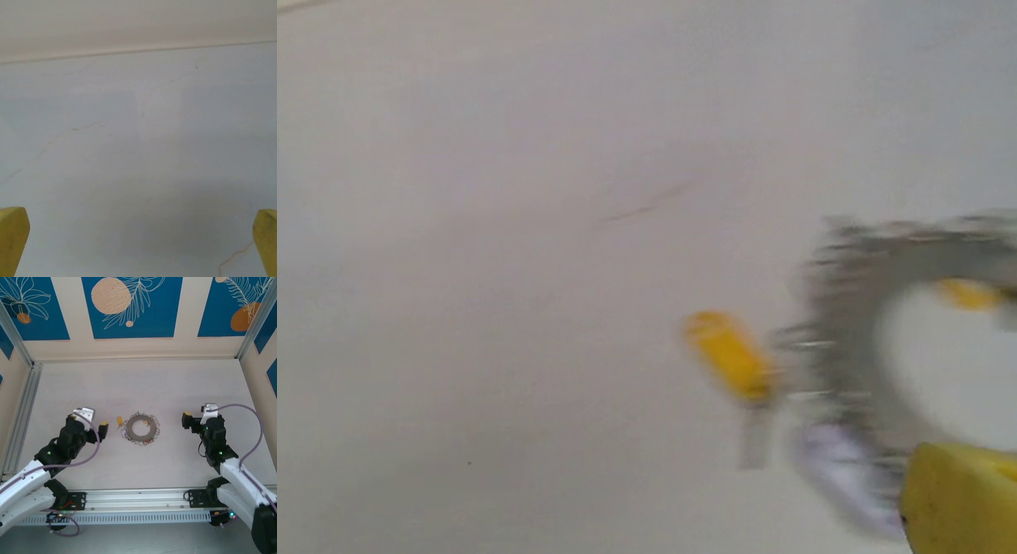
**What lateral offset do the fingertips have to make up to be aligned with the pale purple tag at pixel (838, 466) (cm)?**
From here, 11.2 centimeters to the right.

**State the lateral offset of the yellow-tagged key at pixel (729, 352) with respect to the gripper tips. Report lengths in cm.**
My estimate is 7.6 centimeters to the right.

